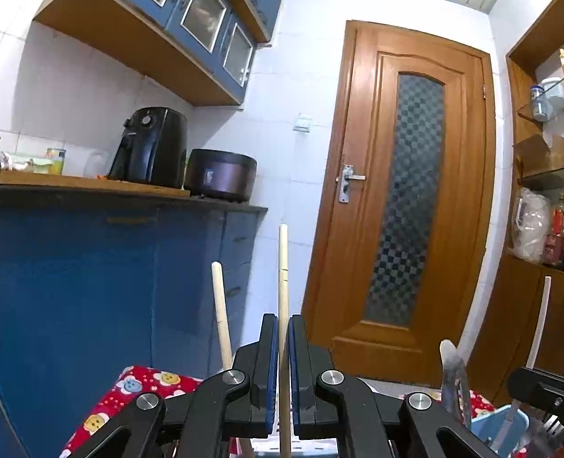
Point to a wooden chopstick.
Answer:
(283,284)

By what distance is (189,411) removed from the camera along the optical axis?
6.1cm

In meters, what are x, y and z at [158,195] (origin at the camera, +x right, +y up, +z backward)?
(-0.280, 0.080, -0.590)

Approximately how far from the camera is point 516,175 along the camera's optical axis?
0.961 metres

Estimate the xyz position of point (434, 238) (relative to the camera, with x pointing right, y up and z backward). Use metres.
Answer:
(0.733, -0.036, -1.202)

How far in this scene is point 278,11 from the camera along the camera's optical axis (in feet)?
4.326

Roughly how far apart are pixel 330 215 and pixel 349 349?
68.3 centimetres

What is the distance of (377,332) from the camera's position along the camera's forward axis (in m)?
1.265

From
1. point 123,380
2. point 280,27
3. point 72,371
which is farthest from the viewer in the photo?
point 280,27

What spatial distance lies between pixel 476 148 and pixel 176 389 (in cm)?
153.4

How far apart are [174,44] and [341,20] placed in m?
1.033

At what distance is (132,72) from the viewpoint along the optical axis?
941 millimetres

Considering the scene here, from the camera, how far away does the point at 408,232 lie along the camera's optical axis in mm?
1237

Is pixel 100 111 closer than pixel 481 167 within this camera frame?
Yes

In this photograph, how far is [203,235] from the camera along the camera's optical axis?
0.878 meters

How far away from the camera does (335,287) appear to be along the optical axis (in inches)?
51.50

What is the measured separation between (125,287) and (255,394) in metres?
0.592

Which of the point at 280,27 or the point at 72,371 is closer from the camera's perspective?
the point at 72,371
